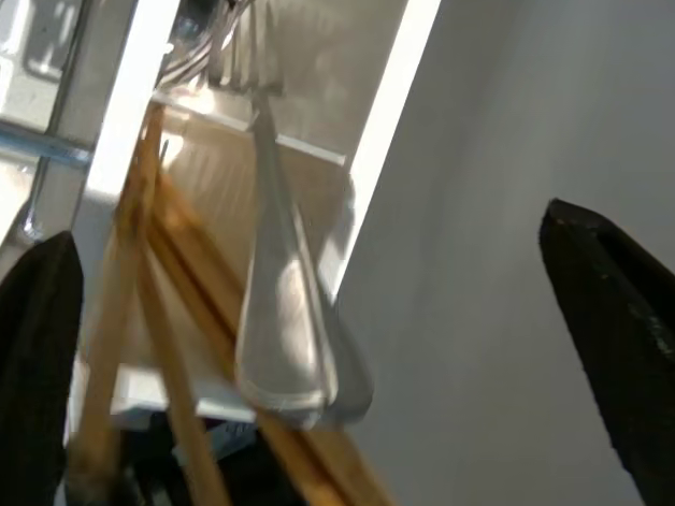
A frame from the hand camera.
Input: how far away is the chopsticks seen at (176, 376) from the camera in this shot
Output: Roughly 6.8in from the viewpoint.
Input: Depth estimate for point (130, 340), please.
Output: It's roughly 7.1in from the lens.
Input: For this image, determine the depth of point (102, 264).
Output: The depth is 6.6in.
Input: I want to know how far point (178, 345) is from the chopsticks seen at (176, 376).
Output: Approximately 0.4in.
Input: Need depth of point (154, 376) from the camera.
Output: 7.1in.
Input: Tell me which of point (168, 249) and point (5, 219) sits nearer to the lens.
Output: That's point (168, 249).
Input: Point (178, 345) — depth?
Output: The camera is 7.1in from point (178, 345).
Input: Give the depth of point (398, 41) relative to the camera.
Output: Its depth is about 7.4in.
